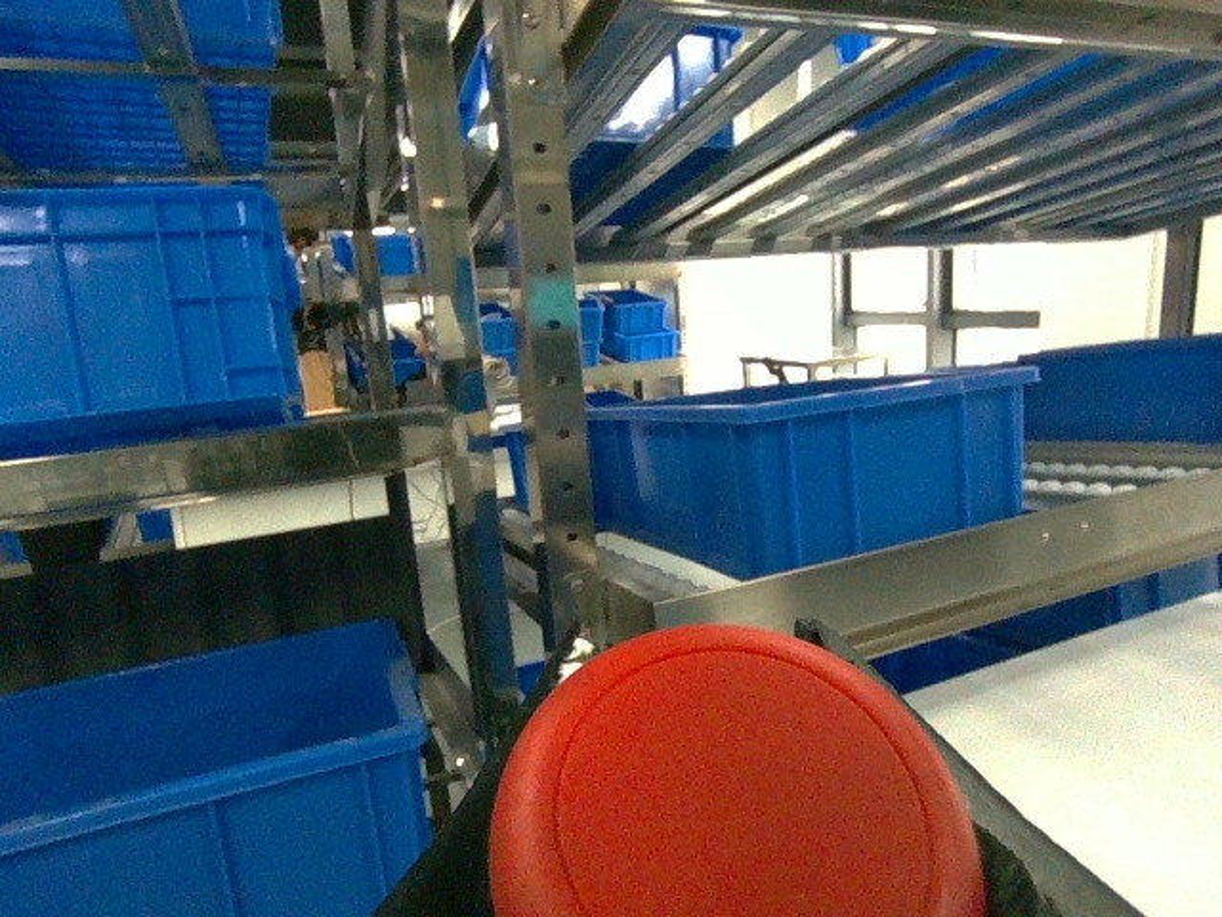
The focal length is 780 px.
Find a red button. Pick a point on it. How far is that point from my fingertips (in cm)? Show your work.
Where the fingertips would meet: at (695, 646), depth ≈ 10.0 cm
Red button: at (728, 772), depth ≈ 6.2 cm
Forward = object depth - fingertip depth = 6.2 - 10.0 = -3.8 cm
Right of the fingertips ≈ -0.1 cm
Down from the fingertips ≈ 0.2 cm
Straight-line distance = sqrt(forward^2 + right^2 + down^2) = sqrt((-3.8)^2 + (-0.1)^2 + 0.2^2) = 3.8 cm
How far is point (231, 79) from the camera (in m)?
0.793
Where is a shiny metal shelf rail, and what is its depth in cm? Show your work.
Pixel: (90, 486)
Opposite edges: (218, 437), (226, 494)
Size in pixels = sqrt((226 - 218)^2 + (494 - 437)^2) = 58 px
Real size ≈ 4.0 cm
Depth = focal length * real size / size in pixels = 780 * 4.0 / 58 = 53.8 cm
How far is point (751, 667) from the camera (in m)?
0.066
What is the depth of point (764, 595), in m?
0.641
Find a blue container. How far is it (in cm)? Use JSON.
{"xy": [146, 314], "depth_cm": 53.2}
